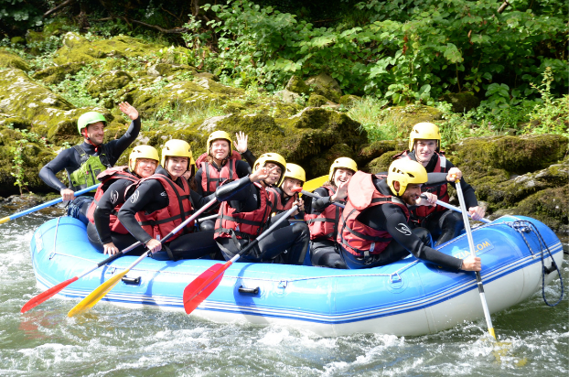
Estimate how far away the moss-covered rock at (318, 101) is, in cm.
927.3
